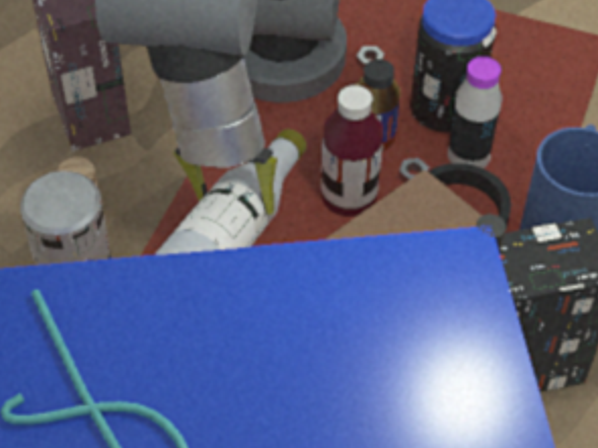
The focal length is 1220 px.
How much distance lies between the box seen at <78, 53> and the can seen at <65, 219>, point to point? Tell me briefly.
The distance from the box seen at <78, 53> to the can seen at <65, 219> is 18.5 centimeters.
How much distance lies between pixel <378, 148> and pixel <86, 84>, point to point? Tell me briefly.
The distance from pixel <378, 148> to pixel <86, 84> is 29.9 centimeters.
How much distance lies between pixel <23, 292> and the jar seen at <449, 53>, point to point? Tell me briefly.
The distance from pixel <23, 292> to the jar seen at <449, 53> is 54.6 centimeters.
